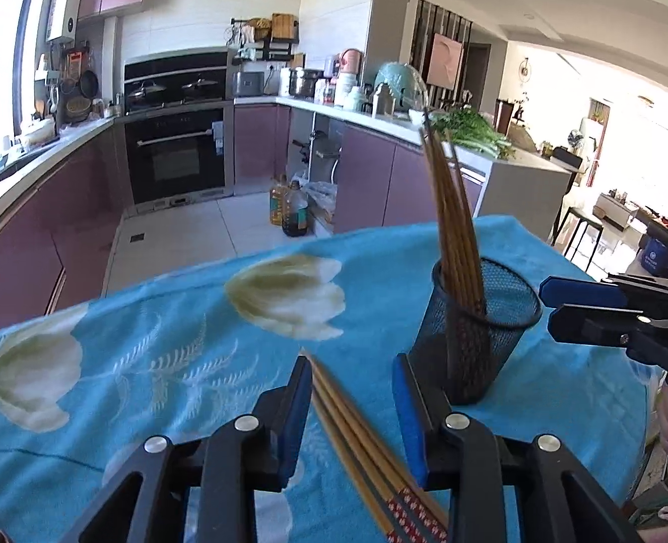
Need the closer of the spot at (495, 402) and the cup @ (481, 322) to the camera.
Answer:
The cup @ (481, 322) sits closer.
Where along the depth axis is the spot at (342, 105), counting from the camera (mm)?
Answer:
The depth is 1558 millimeters.
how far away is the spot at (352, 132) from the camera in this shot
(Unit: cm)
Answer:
The camera is 127.9 centimeters from the spot at (352, 132).
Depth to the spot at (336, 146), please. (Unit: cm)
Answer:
About 157.3 centimeters from the camera.
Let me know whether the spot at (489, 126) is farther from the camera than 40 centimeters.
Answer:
yes
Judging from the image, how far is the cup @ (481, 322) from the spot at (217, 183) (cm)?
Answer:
About 236.0 centimeters.
